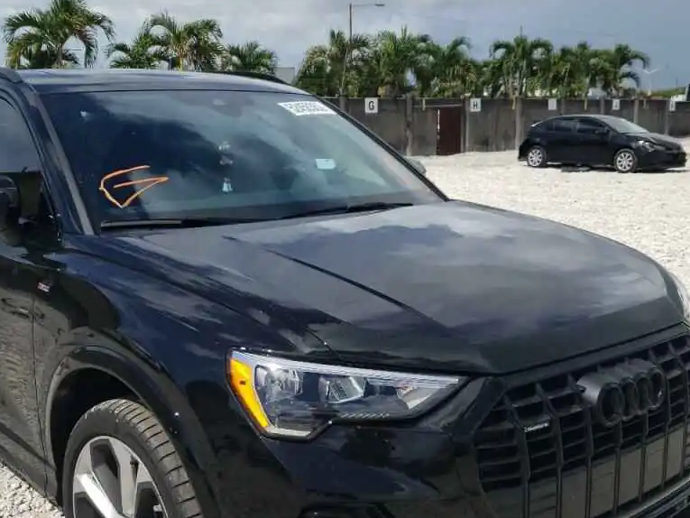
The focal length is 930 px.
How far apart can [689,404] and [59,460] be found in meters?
2.03

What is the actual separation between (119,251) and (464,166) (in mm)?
25958

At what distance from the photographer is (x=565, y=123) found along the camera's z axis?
26.3 metres

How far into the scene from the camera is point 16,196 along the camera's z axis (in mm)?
3171

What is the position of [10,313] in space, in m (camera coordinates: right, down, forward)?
(-1.19, 0.19, 3.27)

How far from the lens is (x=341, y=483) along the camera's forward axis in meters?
2.21

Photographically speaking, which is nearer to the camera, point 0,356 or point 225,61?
point 0,356

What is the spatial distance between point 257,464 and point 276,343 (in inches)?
11.9

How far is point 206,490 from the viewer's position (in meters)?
2.39

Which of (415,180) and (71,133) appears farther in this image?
(415,180)

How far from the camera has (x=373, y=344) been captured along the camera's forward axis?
2.32 metres

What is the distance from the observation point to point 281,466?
2.24 meters

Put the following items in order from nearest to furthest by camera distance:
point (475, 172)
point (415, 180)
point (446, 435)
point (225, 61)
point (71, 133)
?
point (446, 435)
point (71, 133)
point (415, 180)
point (475, 172)
point (225, 61)

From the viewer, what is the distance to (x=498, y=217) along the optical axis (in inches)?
143

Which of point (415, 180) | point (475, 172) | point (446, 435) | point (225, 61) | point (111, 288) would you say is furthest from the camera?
point (225, 61)

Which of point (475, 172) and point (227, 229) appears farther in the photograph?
point (475, 172)

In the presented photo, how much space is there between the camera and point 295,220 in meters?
3.28

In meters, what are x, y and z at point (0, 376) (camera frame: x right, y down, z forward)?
(-1.29, 0.44, 3.44)

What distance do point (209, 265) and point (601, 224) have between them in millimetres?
11363

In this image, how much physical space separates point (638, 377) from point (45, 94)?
2.35 m

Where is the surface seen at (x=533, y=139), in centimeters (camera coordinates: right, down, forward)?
(539, -340, 2726)

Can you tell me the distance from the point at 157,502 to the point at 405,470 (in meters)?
0.82

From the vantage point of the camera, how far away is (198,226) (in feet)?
10.2
